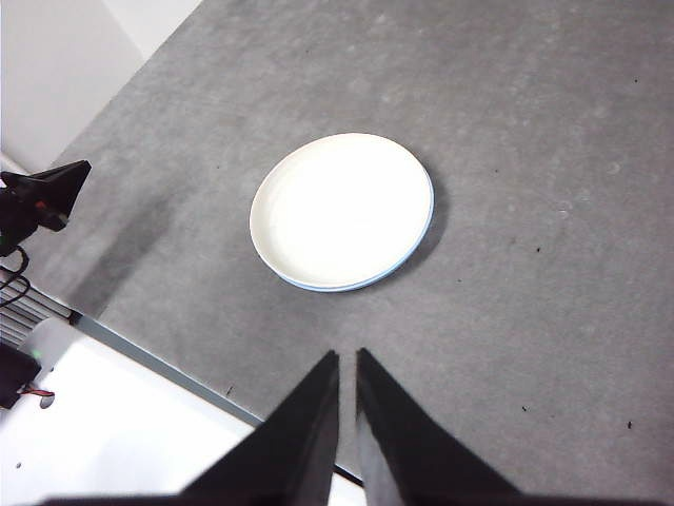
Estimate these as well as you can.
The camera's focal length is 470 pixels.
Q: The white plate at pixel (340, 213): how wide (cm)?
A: 19.6 cm, roughly.
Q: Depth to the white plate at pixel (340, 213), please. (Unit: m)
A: It's roughly 0.533 m from the lens.
